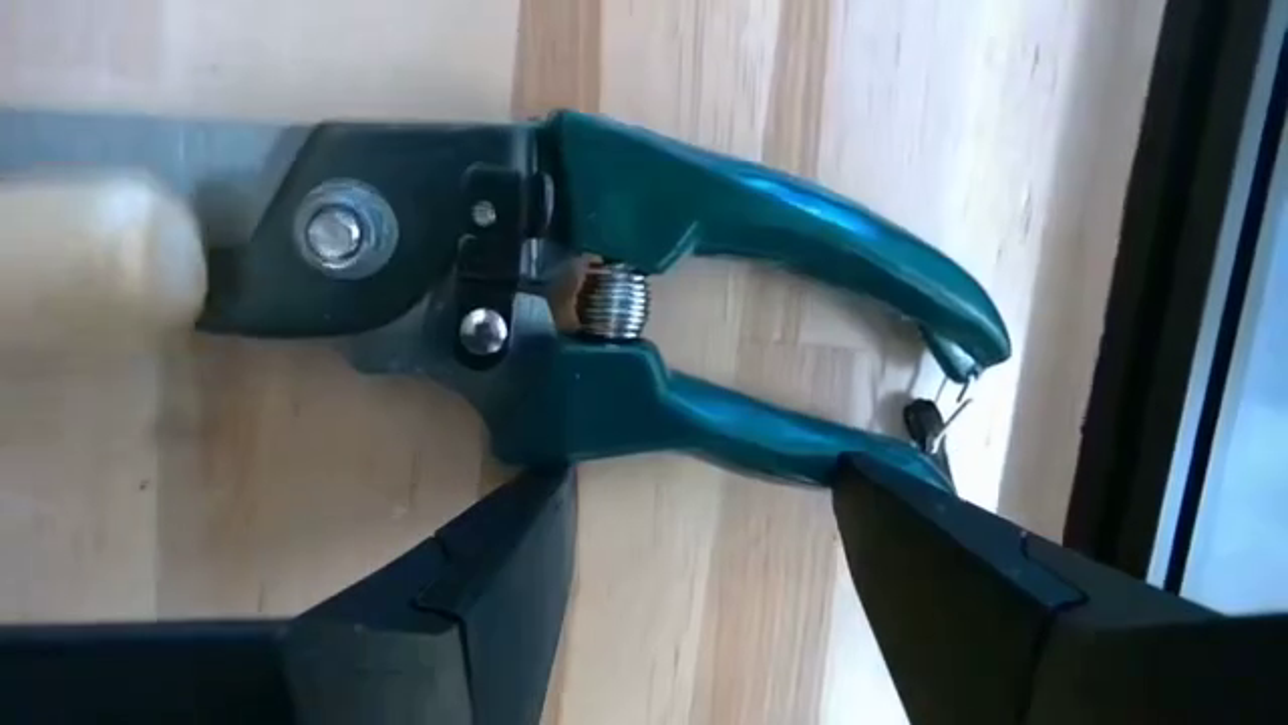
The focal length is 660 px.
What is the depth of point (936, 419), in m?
0.126
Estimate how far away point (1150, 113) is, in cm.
14.0
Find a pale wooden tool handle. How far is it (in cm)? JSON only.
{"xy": [101, 238], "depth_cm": 7.6}
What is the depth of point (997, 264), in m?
0.132
